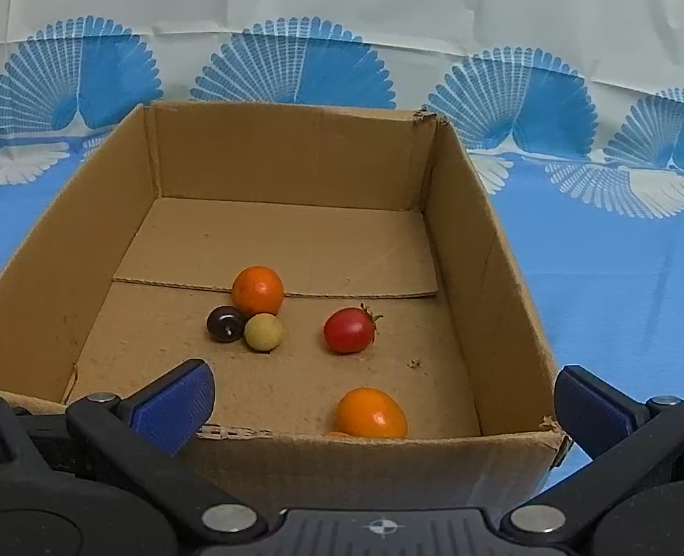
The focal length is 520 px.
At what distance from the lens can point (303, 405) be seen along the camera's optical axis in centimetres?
32.2

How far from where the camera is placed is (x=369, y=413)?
0.279 metres

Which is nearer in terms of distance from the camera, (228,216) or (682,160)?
(228,216)

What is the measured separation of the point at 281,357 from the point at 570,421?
0.262 meters

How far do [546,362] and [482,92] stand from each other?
1.732 ft

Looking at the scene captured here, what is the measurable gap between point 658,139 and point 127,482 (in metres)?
0.850

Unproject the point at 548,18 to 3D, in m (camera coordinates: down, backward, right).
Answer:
(-0.351, -0.608, 0.276)

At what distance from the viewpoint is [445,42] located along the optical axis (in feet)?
2.039

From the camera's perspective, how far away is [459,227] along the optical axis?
0.384 meters

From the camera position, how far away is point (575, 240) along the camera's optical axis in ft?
1.721

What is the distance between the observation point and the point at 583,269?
48.6 centimetres

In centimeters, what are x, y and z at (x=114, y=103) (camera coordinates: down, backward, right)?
(-22.4, -62.0, -30.5)

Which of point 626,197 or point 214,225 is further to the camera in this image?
point 626,197

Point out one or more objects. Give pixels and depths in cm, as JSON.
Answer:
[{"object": "pale yellow fruit", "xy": [262, 332], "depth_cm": 35.3}, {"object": "orange mandarin", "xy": [257, 290], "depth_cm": 36.7}, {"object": "orange fruit", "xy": [370, 414], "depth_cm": 27.9}, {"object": "open cardboard box", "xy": [39, 284], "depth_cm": 28.4}, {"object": "dark plum", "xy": [225, 324], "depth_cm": 35.8}, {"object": "red tomato", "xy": [348, 330], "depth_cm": 35.1}]

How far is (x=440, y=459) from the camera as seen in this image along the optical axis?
0.623ft

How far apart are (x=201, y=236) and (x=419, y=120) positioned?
21.9 cm

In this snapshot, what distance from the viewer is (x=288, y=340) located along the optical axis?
0.369m
